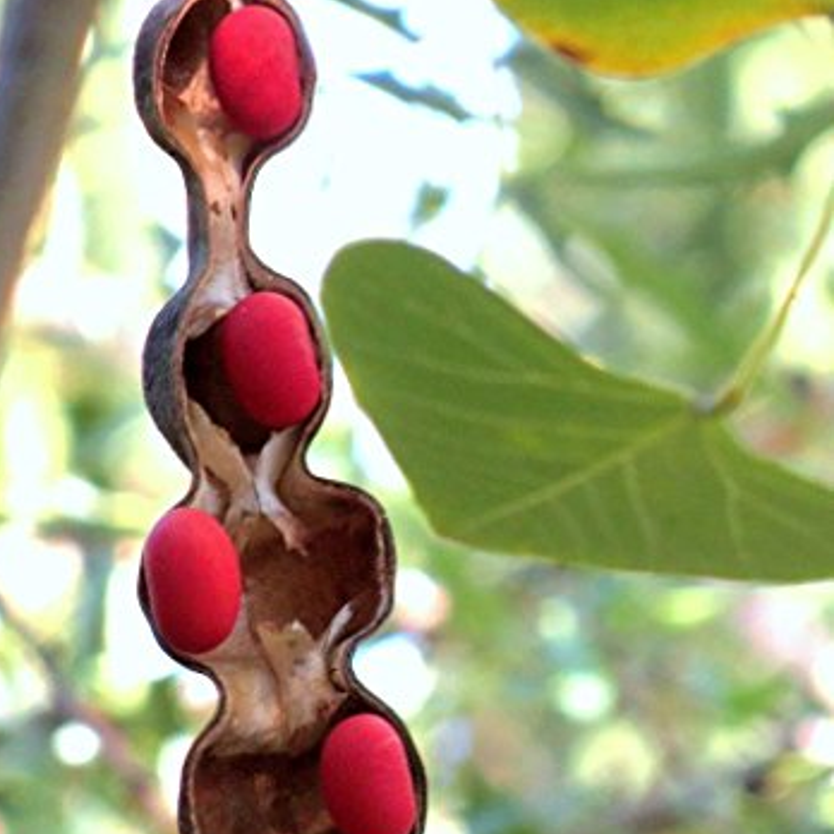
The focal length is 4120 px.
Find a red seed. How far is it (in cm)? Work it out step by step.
Location: (192, 581)
Edges: (183, 509), (200, 653)
Size in pixels = sqrt((200 - 183)^2 + (653 - 509)^2) = 145 px
Real size: about 1.3 cm
Depth = focal length * real size / size in pixels = 4120 * 1.3 / 145 = 36.9 cm
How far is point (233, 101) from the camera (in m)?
0.386
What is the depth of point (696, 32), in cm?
35.4
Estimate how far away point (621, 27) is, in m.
0.356
